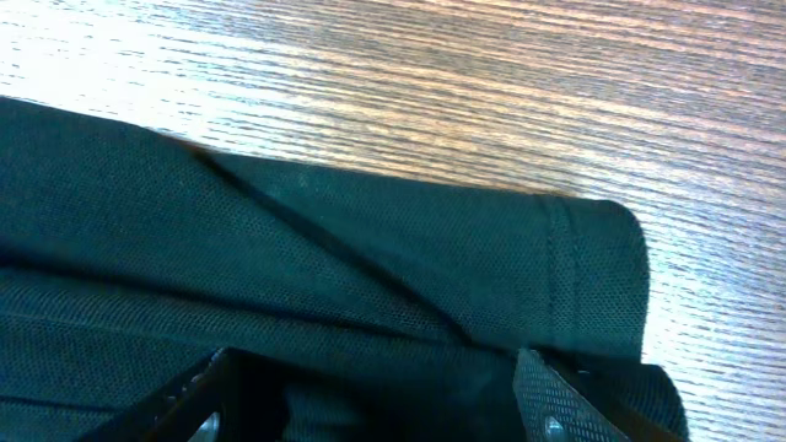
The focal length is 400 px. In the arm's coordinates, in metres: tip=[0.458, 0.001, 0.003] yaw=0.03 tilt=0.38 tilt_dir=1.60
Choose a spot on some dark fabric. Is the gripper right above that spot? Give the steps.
Dark fabric: pixel (383, 280)
Going straight down, the gripper lands at: (388, 361)
Gap right in the picture ≈ -0.001 m
Gap up in the picture ≈ 0.019 m
Picture right, in the arm's axes = (cos(yaw), sin(yaw)) = (cos(0.03), sin(0.03)) = (1.000, 0.030)
Picture up, in the arm's axes = (-sin(yaw), cos(yaw)) = (-0.030, 1.000)
Move = gap right × picture right + gap up × picture up = -0.001 × (1.000, 0.030) + 0.019 × (-0.030, 1.000) = (-0.002, 0.019) m
New position = tip + move = (0.458, 0.001) + (-0.002, 0.019) = (0.456, 0.020) m
Distance to move = √((-0.002)² + 0.019²) = 0.019 m
Lined up (within 0.02 m)? 0.019 < 0.02, so yes
